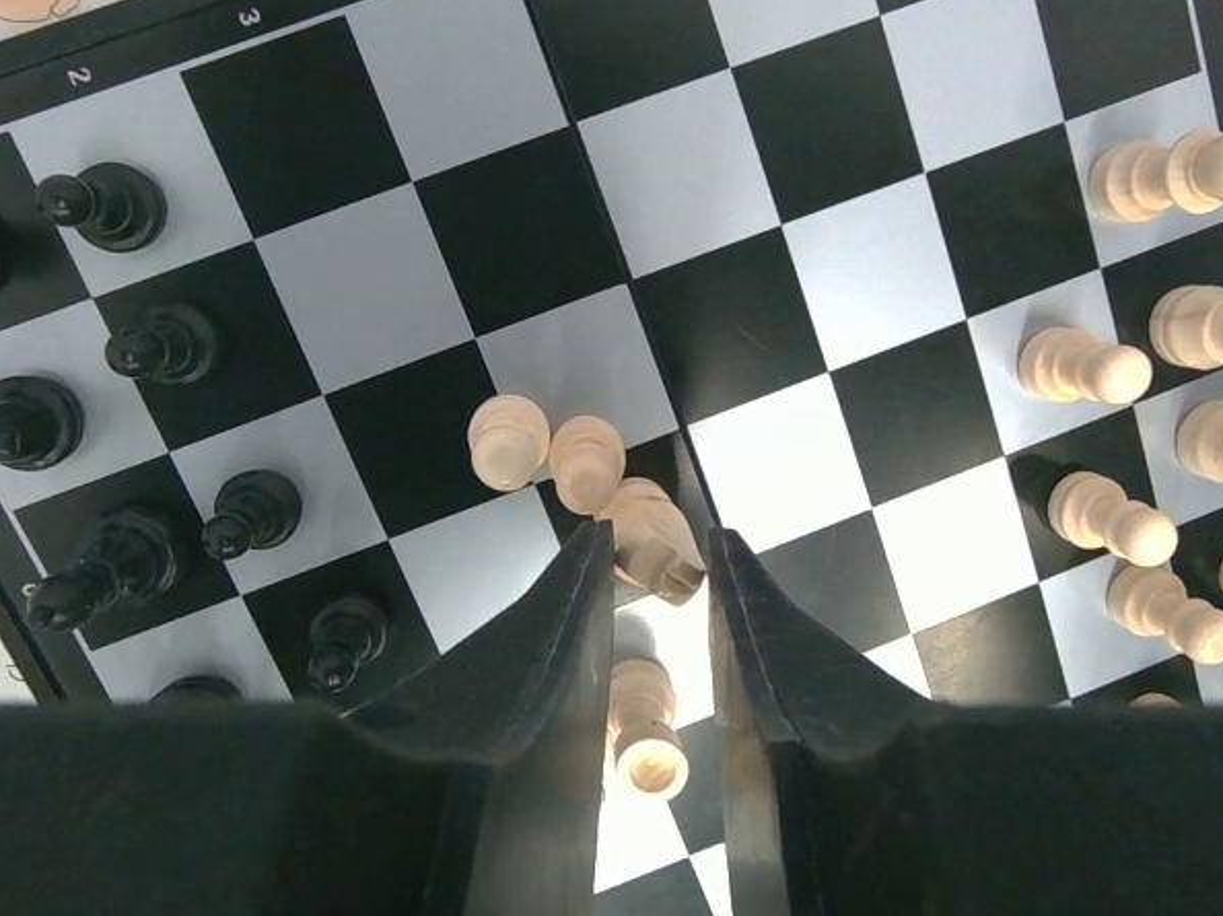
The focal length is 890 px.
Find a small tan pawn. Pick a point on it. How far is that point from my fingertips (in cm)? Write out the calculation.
Where the fingertips would meet: pixel (665, 543), depth ≈ 14.9 cm
Small tan pawn: pixel (1100, 519), depth ≈ 18.2 cm
Forward = object depth - fingertip depth = 18.2 - 14.9 = 3.3 cm
Right of the fingertips ≈ 9.0 cm
Down from the fingertips ≈ -0.1 cm
Distance = sqrt(forward^2 + right^2 + down^2) = sqrt(3.3^2 + 9.0^2 + (-0.1)^2) = 9.6 cm
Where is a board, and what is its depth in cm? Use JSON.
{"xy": [645, 175], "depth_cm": 17.2}
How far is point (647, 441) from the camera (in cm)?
18.2
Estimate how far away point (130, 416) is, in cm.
16.8
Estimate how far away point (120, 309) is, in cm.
16.4
